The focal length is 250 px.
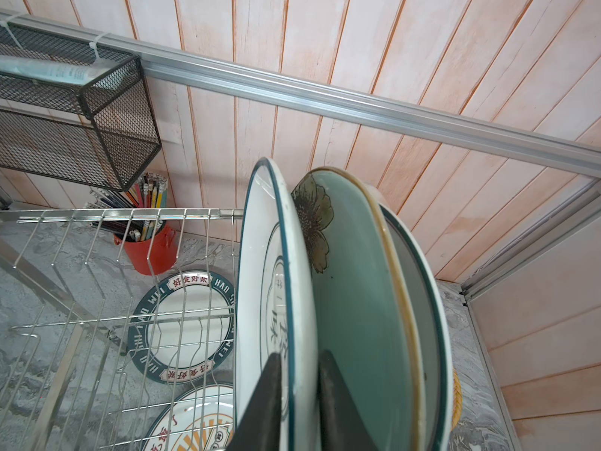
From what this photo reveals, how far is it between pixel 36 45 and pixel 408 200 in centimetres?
61.6

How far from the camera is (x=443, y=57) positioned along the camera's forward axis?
0.336 meters

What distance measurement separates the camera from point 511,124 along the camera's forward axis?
388 mm

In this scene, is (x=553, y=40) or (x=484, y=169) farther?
(x=484, y=169)

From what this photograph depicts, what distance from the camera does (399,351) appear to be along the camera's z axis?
0.278ft

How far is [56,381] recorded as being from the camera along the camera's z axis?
0.299 meters

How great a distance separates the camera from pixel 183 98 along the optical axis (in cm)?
41.1

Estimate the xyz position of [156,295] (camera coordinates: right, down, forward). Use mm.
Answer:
(-287, 129, 504)

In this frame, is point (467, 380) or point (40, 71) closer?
point (40, 71)

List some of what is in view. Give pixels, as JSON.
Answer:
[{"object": "pale green plate", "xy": [355, 292]}, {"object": "dark-rimmed plate", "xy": [424, 297]}]

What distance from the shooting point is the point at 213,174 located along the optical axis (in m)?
0.512

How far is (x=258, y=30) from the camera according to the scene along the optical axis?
33.5 cm

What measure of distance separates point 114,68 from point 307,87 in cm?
23.4

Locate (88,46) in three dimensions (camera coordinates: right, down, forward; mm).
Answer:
(-270, -215, 317)

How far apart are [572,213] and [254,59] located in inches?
23.92

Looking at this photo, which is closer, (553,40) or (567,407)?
(553,40)

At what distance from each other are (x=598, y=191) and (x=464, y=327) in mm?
344

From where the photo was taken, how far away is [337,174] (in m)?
0.131
